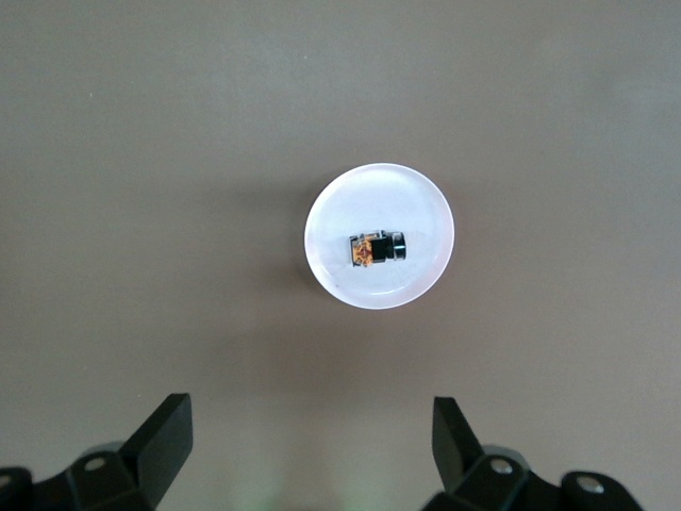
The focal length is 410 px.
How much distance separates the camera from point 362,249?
1.647 ft

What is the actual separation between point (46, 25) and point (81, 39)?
3.5 centimetres

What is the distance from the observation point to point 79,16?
1.424ft

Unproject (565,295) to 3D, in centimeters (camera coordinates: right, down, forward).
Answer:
(31.0, 5.3, 57.1)

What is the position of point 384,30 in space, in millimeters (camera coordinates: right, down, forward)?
(47, -254, 458)

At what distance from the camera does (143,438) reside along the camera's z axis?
0.391 feet

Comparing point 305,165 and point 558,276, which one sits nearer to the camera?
point 305,165

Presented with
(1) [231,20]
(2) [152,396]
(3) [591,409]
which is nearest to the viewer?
(1) [231,20]

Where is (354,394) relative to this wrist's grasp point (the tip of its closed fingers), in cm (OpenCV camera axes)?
(2.8, 13.8, 43.0)

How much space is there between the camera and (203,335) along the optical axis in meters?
0.551

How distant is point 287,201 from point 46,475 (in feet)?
1.769

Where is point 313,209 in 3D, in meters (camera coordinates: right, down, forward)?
(-0.036, -0.058, 0.495)

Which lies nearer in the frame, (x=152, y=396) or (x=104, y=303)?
(x=104, y=303)

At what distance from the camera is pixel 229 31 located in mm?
448

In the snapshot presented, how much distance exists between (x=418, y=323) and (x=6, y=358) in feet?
1.811

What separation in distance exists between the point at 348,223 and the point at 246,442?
1.183 feet

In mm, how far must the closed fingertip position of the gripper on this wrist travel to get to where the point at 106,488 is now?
80

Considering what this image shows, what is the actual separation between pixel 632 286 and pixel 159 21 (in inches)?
27.07

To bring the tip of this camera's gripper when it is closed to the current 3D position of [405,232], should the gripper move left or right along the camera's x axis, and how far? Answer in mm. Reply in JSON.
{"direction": "right", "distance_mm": 91}

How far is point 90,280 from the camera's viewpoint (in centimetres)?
51.8

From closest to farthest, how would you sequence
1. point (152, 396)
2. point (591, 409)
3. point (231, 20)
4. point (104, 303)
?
point (231, 20) < point (104, 303) < point (152, 396) < point (591, 409)

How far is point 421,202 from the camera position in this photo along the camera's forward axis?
514mm

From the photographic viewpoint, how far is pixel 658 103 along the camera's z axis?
50.2 centimetres

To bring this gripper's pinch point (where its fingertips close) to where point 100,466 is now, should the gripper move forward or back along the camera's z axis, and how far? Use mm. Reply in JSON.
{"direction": "back", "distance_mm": 59}

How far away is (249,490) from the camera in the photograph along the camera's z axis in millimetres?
630

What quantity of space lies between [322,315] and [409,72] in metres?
0.319
